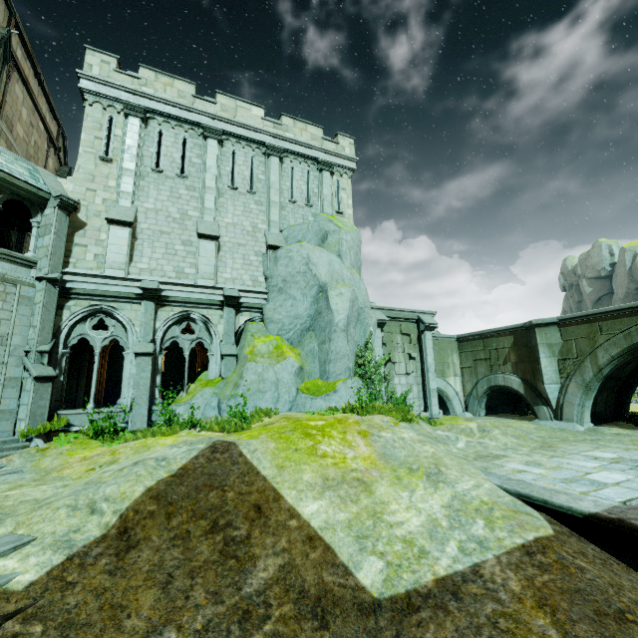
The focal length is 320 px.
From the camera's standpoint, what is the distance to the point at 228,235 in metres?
15.3

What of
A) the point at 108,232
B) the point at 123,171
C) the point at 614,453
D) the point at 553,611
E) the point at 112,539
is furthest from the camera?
the point at 123,171

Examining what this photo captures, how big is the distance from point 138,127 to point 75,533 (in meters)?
16.1

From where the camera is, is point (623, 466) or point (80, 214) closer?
point (623, 466)

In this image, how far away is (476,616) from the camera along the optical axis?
3.97 meters

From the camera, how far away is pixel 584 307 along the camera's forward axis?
5288cm

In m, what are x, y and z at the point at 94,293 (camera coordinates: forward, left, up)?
(12.23, 8.62, 0.97)

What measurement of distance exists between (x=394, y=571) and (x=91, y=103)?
19633 mm

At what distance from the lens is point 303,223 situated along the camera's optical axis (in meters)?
16.2

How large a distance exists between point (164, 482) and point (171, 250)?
1073cm

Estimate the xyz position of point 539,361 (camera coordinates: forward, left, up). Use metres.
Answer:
(15.23, -10.55, -2.02)

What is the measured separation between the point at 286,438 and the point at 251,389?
15.8ft

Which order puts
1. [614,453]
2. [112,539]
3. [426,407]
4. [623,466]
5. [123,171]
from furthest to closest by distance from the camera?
[426,407] > [123,171] > [614,453] > [623,466] > [112,539]

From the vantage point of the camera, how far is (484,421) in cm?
1619

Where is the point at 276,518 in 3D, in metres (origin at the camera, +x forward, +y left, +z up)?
(5.55, 0.74, -3.48)

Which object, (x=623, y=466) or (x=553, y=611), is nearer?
(x=553, y=611)

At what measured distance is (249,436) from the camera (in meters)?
8.48

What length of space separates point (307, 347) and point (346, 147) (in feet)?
43.3

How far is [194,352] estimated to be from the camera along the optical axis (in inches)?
968

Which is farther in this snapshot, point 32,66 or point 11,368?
point 32,66

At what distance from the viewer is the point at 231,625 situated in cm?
385

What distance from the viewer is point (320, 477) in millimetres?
6605

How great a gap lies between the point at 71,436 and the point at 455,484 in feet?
37.6
